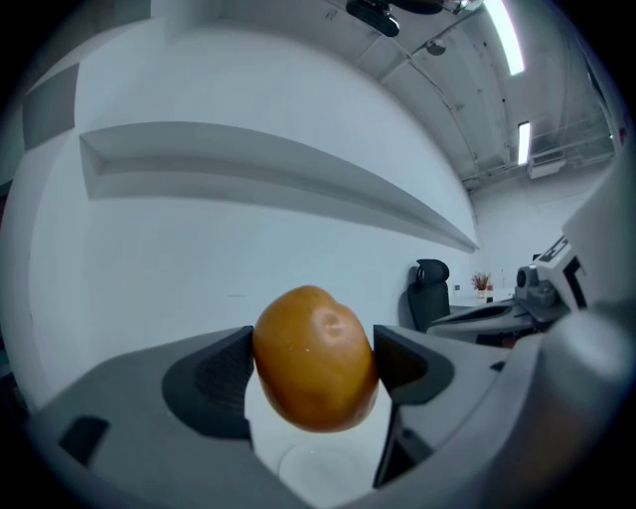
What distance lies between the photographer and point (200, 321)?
330mm

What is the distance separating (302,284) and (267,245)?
0.173 metres

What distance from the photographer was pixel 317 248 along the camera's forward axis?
541 millimetres

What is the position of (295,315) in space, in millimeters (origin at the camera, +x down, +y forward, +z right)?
(27, 63, -10)

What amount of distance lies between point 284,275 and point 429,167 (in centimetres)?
145.7

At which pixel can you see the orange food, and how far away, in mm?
[316, 358], 54 mm

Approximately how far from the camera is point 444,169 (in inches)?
57.42

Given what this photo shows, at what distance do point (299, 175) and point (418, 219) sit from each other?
3.138 feet

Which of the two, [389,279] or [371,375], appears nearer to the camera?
[371,375]

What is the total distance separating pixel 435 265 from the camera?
811 mm

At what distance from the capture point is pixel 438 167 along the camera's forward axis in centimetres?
125.1

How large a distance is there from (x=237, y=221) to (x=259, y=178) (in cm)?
17.2

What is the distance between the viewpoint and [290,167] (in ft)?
1.586

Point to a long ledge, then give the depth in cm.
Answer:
(278, 165), 46.6 cm

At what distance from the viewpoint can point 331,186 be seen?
608 millimetres

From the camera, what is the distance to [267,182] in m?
0.474

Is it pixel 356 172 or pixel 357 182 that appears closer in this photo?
pixel 356 172

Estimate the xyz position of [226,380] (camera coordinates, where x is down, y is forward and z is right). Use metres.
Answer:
(0.054, 0.047, -0.040)

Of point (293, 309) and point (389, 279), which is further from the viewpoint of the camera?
point (389, 279)
